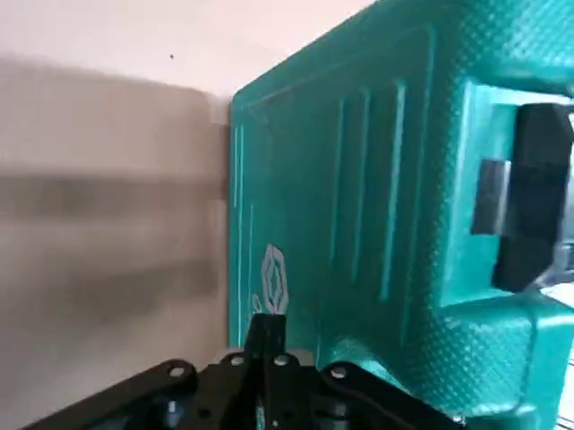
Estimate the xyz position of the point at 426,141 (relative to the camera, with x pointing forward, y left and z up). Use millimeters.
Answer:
(97, -39, 22)

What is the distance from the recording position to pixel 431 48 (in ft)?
0.31

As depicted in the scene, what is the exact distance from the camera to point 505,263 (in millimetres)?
103

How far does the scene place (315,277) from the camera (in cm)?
15.8

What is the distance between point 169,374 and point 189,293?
0.22 m

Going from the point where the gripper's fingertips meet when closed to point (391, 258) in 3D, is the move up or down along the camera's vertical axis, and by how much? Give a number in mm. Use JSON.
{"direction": "up", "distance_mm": 38}

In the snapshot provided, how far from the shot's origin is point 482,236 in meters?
0.10

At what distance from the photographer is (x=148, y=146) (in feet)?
0.86

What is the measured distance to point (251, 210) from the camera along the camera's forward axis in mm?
239

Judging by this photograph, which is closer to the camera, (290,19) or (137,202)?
(137,202)

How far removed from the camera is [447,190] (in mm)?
94

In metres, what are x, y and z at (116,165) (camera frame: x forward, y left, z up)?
(0.247, 0.123, 0.039)

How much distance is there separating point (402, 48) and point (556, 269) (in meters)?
0.08

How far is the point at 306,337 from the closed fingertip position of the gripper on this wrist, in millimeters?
21

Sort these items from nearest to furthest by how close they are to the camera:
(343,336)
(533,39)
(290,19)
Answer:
(533,39)
(343,336)
(290,19)

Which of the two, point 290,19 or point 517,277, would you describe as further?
point 290,19

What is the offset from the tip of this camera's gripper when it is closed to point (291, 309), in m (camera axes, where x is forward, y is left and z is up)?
(0.027, -0.010, 0.004)

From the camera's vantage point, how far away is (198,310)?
325mm

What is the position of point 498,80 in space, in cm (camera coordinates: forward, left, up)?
(8.8, -5.4, 3.6)

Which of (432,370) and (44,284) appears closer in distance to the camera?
(432,370)

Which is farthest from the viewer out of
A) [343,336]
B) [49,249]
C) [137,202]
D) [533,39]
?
[137,202]

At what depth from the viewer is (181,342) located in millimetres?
314

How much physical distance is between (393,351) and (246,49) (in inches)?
11.95

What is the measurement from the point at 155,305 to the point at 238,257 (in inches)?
3.30

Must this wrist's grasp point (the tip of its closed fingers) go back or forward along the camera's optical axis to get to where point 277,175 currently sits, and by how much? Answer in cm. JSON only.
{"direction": "forward", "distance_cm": 4.0}

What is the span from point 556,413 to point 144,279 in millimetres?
261

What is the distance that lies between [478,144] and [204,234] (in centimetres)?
26.1
